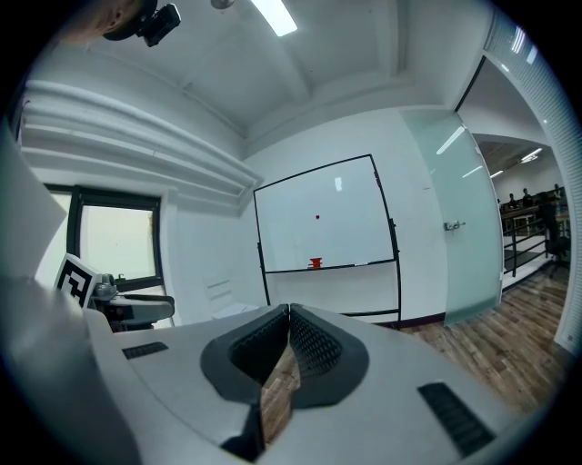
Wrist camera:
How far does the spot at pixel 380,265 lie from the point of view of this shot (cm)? Approx. 120.9 centimeters.
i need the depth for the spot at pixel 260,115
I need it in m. Approx. 2.022 meters.
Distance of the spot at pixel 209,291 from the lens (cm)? Approx. 137.9 centimeters.
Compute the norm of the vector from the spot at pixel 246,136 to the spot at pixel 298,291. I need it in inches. Approx. 109.6 inches.
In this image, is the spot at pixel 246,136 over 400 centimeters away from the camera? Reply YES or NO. NO.
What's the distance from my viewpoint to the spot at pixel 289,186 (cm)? Approx. 130.7 centimeters.
